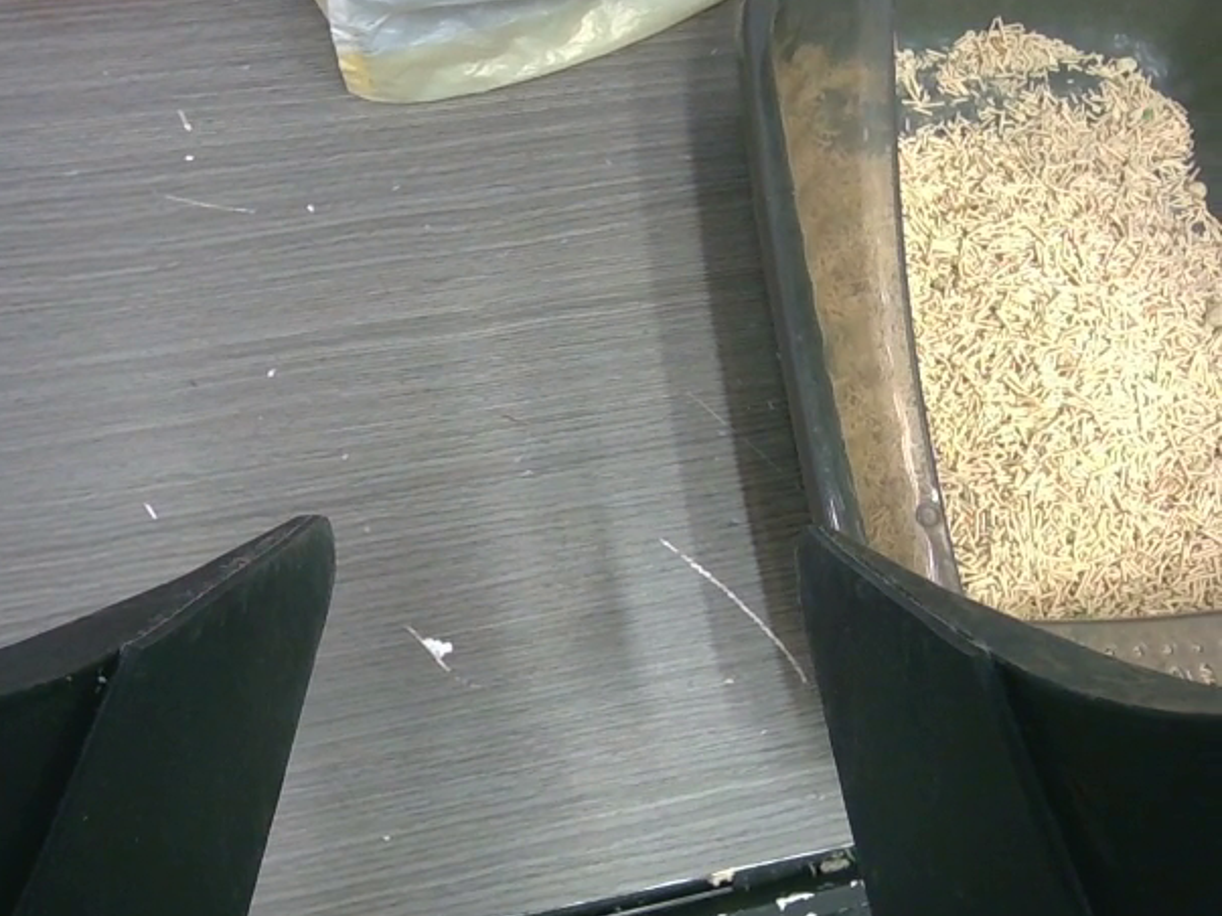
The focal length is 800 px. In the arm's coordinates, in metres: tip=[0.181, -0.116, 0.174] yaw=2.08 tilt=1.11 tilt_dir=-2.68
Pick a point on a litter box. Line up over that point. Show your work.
Litter box: pixel (842, 9)
Going straight down, the gripper lands at: (524, 585)
Gap right in the image ~ 0.100 m
Gap up in the image ~ 0.188 m
Image right, in the arm's axes = (cos(yaw), sin(yaw)) = (cos(2.08), sin(2.08)) = (-0.487, 0.873)
Image up, in the arm's axes = (-sin(yaw), cos(yaw)) = (-0.873, -0.487)
Move = gap right * image right + gap up * image up = 0.100 * (-0.487, 0.873) + 0.188 * (-0.873, -0.487) = (-0.213, -0.004) m
New position = tip + move = (0.181, -0.116) + (-0.213, -0.004) = (-0.032, -0.120) m
Length of the move = sqrt((-0.213)**2 + (-0.004)**2) = 0.213 m
Lined up before moving (within 0.02 m)? 0.213 >= 0.02, so no
